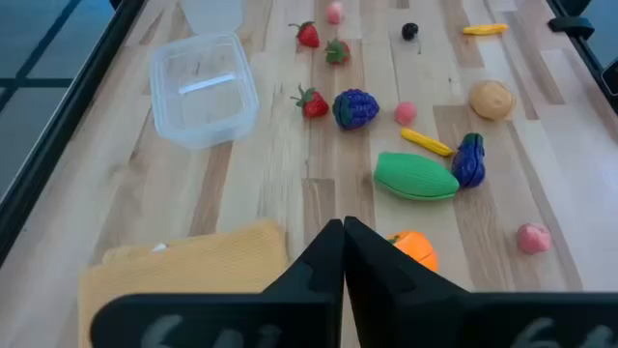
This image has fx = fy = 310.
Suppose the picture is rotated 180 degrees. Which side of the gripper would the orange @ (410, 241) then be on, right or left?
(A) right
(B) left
(B) left
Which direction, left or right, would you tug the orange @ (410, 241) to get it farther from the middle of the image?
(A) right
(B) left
(A) right
